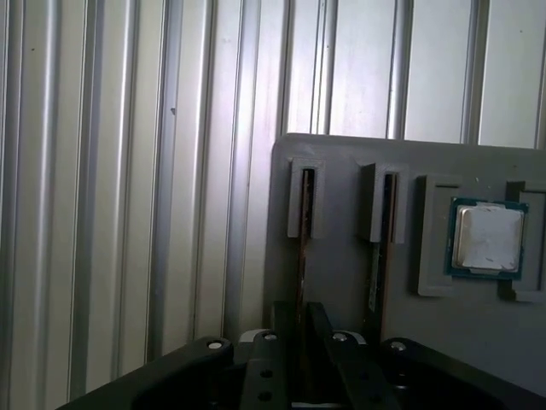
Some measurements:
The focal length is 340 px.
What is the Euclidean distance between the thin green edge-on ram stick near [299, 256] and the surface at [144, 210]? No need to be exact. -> 83 millimetres
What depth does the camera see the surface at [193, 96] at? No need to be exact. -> 170 millimetres
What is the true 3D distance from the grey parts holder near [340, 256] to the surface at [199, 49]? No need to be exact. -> 126 millimetres
